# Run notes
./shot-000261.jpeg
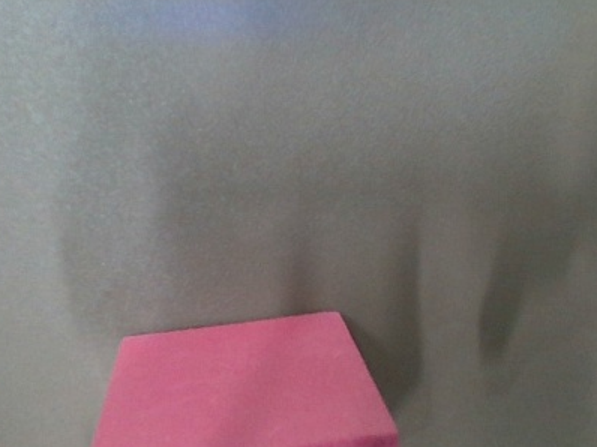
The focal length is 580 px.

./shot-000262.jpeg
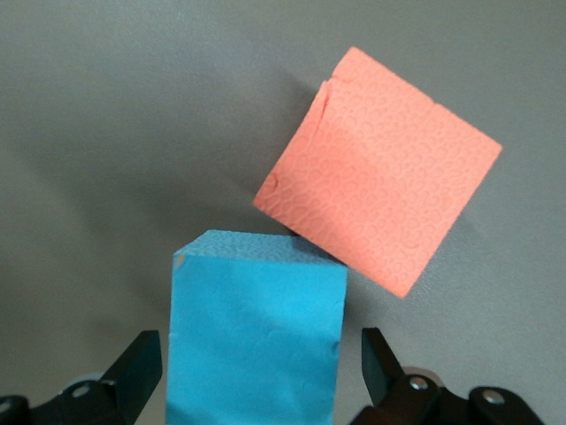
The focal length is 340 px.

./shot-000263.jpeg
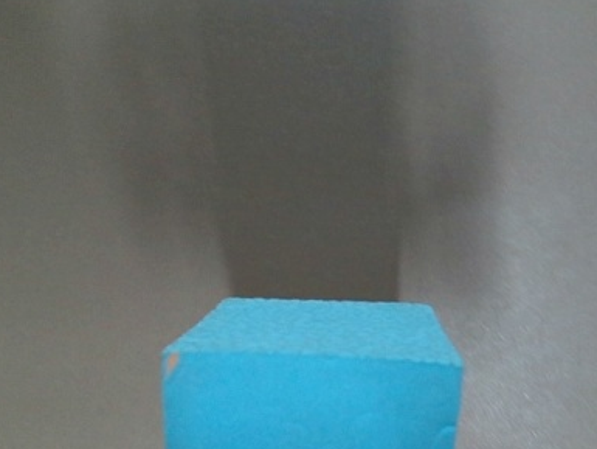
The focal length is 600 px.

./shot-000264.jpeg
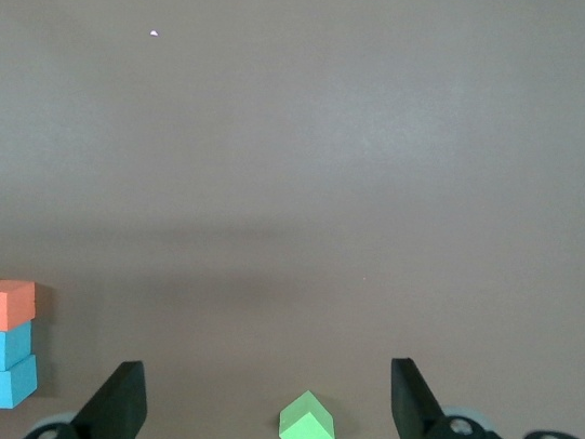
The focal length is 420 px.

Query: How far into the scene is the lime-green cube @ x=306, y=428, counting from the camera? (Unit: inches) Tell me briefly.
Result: The depth is 24 inches.
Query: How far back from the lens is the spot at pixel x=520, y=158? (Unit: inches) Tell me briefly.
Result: Around 24 inches.
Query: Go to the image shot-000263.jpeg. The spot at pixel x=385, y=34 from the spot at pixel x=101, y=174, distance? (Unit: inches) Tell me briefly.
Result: I'd say 5 inches.
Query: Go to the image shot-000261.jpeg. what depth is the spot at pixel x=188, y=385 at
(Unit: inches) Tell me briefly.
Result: About 5 inches.
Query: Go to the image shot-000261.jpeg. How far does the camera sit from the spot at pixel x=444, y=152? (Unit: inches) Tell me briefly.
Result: Maybe 6 inches.
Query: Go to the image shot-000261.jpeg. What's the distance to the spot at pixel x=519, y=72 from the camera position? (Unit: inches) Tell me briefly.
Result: Around 6 inches.
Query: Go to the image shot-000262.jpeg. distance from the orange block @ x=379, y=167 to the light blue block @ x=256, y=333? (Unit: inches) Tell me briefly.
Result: Roughly 3 inches.
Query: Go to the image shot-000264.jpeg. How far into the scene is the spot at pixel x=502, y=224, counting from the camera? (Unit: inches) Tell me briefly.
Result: Looks like 24 inches.
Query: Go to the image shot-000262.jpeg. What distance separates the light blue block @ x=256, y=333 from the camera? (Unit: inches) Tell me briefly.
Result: Somewhere near 5 inches.
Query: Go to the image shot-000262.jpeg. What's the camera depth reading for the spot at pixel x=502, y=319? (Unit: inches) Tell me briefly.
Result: Somewhere near 7 inches.
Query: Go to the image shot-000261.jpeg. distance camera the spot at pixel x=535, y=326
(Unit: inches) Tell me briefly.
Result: Roughly 7 inches.
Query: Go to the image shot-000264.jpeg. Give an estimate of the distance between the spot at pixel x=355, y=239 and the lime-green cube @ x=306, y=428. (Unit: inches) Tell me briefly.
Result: Approximately 11 inches.
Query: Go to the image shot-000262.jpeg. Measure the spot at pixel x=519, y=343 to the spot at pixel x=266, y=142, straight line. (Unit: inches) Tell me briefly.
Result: It's about 6 inches.
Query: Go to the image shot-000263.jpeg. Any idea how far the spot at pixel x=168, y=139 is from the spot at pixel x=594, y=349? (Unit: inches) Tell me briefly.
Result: About 7 inches, straight-line.
